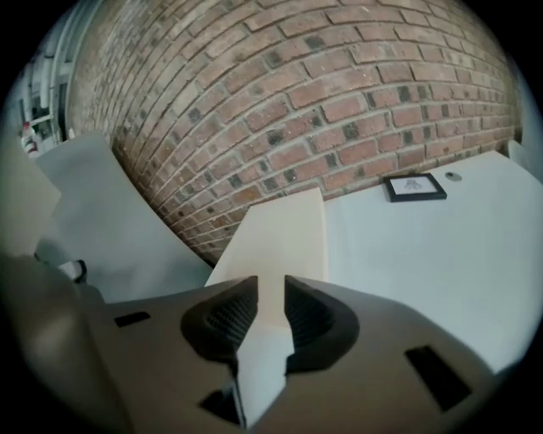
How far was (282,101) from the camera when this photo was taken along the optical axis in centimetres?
24.9

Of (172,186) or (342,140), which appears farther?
(172,186)

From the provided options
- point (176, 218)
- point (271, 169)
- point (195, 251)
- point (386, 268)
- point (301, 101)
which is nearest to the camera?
point (386, 268)

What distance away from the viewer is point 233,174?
0.392 meters

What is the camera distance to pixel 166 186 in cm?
46.1

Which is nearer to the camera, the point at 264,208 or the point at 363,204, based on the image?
the point at 363,204

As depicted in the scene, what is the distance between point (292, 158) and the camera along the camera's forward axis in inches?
13.26

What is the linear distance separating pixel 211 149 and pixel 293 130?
9.69 inches

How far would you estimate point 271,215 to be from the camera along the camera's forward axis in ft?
1.223

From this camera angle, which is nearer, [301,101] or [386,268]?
[386,268]

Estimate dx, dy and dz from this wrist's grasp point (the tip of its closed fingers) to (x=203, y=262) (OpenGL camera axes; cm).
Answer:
(-37.4, -20.7, -53.7)

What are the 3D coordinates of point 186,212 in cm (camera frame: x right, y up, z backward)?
(-40.2, 1.6, -54.0)

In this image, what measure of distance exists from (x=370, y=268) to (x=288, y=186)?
303 mm

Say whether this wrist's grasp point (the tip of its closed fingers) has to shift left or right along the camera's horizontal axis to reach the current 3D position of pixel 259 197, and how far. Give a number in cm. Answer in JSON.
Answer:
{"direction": "left", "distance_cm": 3.6}

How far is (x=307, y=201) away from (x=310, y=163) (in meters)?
0.108

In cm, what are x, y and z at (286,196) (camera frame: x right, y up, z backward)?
(4.7, 6.4, -41.2)

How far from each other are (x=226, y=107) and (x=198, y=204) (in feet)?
1.253

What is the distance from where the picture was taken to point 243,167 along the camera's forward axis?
373mm

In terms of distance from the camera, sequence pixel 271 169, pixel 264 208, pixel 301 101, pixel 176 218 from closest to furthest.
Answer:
1. pixel 301 101
2. pixel 271 169
3. pixel 264 208
4. pixel 176 218

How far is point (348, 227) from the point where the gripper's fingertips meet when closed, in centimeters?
26.2

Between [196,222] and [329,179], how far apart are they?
59.7 cm

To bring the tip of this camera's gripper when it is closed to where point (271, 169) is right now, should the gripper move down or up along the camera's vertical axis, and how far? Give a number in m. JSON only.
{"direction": "up", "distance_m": 0.188}

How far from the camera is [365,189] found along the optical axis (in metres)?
0.337

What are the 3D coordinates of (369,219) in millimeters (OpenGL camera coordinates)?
(234, -10, -264)

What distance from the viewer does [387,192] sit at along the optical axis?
281 millimetres

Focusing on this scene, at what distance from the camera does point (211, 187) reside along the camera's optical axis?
1.433 feet

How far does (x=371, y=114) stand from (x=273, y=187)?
0.344m
